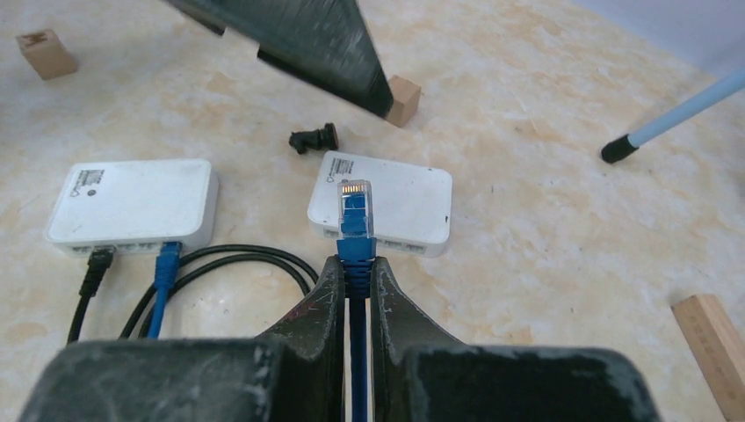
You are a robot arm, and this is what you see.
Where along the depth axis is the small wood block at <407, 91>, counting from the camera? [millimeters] Maybe 341 mm.
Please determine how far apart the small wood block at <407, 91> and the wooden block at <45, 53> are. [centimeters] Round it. Best guess: 34 cm.
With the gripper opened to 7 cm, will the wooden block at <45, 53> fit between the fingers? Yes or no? Yes.
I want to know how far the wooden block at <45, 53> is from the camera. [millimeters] That's 348 mm.
